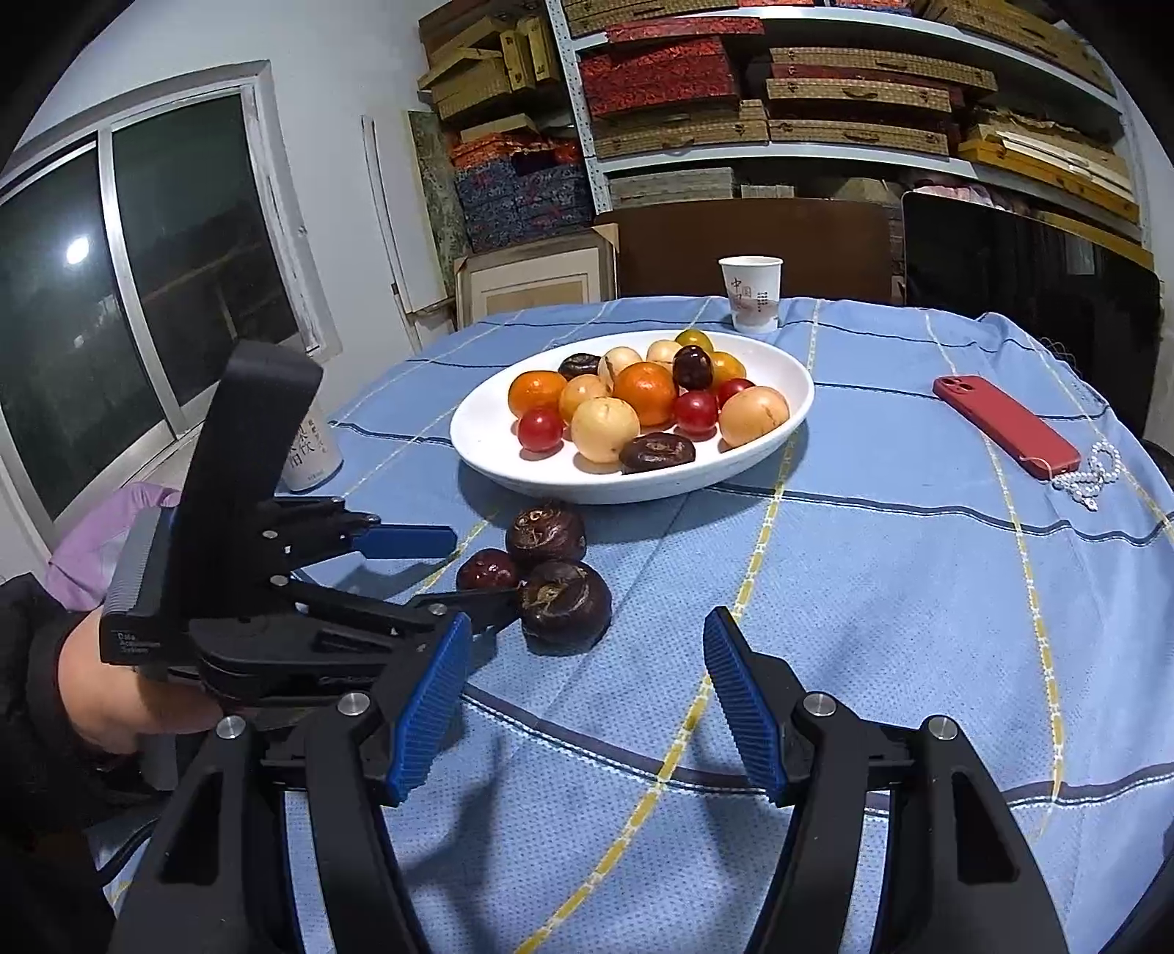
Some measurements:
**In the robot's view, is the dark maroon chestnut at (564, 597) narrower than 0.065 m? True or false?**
true

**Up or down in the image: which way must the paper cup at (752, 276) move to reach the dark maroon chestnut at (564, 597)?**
down

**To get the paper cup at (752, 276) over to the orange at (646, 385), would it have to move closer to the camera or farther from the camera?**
closer

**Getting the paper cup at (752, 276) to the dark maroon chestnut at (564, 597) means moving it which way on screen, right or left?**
left

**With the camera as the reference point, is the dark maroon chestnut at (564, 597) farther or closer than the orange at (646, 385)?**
closer

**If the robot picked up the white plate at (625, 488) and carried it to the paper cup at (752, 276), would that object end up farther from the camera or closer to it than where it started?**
farther

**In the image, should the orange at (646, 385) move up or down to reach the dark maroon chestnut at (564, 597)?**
down

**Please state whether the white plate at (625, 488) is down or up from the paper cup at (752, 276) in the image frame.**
down

